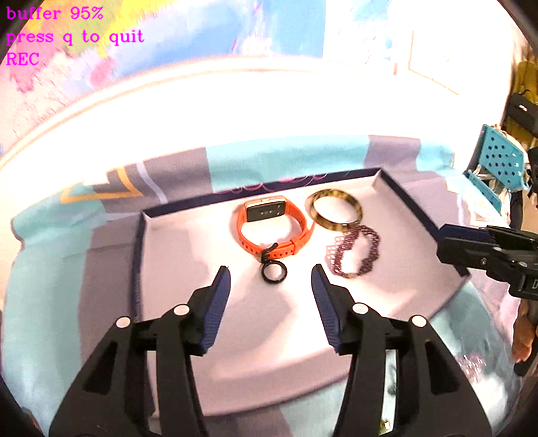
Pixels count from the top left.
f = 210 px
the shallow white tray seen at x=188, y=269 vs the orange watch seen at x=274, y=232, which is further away the orange watch
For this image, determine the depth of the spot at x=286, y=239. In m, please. 0.19 metres
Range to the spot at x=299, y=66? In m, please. 0.21 metres
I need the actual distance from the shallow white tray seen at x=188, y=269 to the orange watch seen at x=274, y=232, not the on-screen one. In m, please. 0.09 metres
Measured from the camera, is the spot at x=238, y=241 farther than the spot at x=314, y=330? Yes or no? yes
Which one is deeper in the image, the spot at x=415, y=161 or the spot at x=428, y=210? the spot at x=415, y=161
